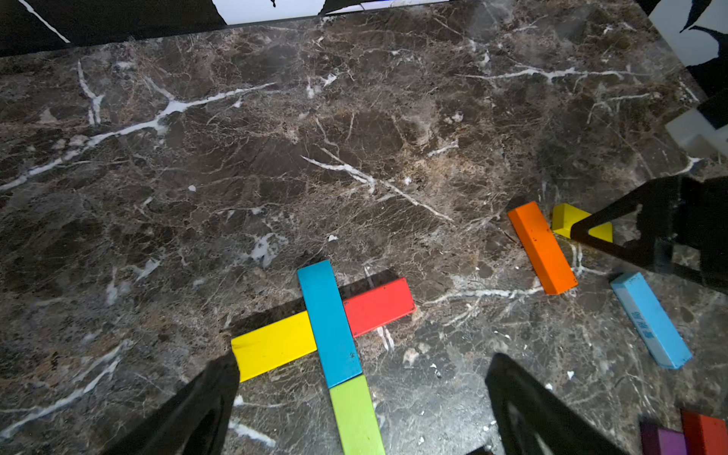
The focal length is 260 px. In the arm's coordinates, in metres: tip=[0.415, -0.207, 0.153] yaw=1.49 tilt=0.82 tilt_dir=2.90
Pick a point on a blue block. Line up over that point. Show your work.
Blue block: pixel (337, 354)
Going straight down, the gripper lands at: (333, 339)
Gap right in the picture: about 0.004 m
Gap up in the picture: about -0.011 m
Picture right, in the arm's axes = (cos(yaw), sin(yaw)) = (cos(1.49), sin(1.49)) = (0.081, 0.997)
Picture up, in the arm's axes = (-sin(yaw), cos(yaw)) = (-0.997, 0.081)
Move = gap right * picture right + gap up * picture up = 0.004 * (0.081, 0.997) + (-0.011) * (-0.997, 0.081) = (0.011, 0.003) m
New position = tip + move = (0.415, -0.207) + (0.011, 0.003) = (0.426, -0.204) m
Distance to move = sqrt(0.011^2 + 0.003^2) = 0.011 m
Lined up already (within 0.02 m)? 0.011 < 0.02, so yes
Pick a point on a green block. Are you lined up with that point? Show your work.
Green block: pixel (355, 414)
Going straight down, the gripper lands at: (333, 339)
Gap right in the picture: about 0.018 m
Gap up in the picture: about -0.050 m
Picture right, in the arm's axes = (cos(yaw), sin(yaw)) = (cos(1.49), sin(1.49)) = (0.081, 0.997)
Picture up, in the arm's axes = (-sin(yaw), cos(yaw)) = (-0.997, 0.081)
Move = gap right * picture right + gap up * picture up = 0.018 * (0.081, 0.997) + (-0.050) * (-0.997, 0.081) = (0.051, 0.014) m
New position = tip + move = (0.415, -0.207) + (0.051, 0.014) = (0.466, -0.193) m
Distance to move = sqrt(0.051^2 + 0.014^2) = 0.053 m
Lined up (within 0.02 m)? 0.053 >= 0.02, so no
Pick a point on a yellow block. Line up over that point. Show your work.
Yellow block: pixel (281, 342)
Going straight down, the gripper lands at: (333, 339)
Gap right in the picture: about -0.040 m
Gap up in the picture: about -0.001 m
Picture right, in the arm's axes = (cos(yaw), sin(yaw)) = (cos(1.49), sin(1.49)) = (0.081, 0.997)
Picture up, in the arm's axes = (-sin(yaw), cos(yaw)) = (-0.997, 0.081)
Move = gap right * picture right + gap up * picture up = -0.040 * (0.081, 0.997) + (-0.001) * (-0.997, 0.081) = (-0.002, -0.040) m
New position = tip + move = (0.415, -0.207) + (-0.002, -0.040) = (0.413, -0.247) m
Distance to move = sqrt((-0.002)^2 + (-0.040)^2) = 0.040 m
Lined up already (within 0.02 m)? 0.040 >= 0.02, so no
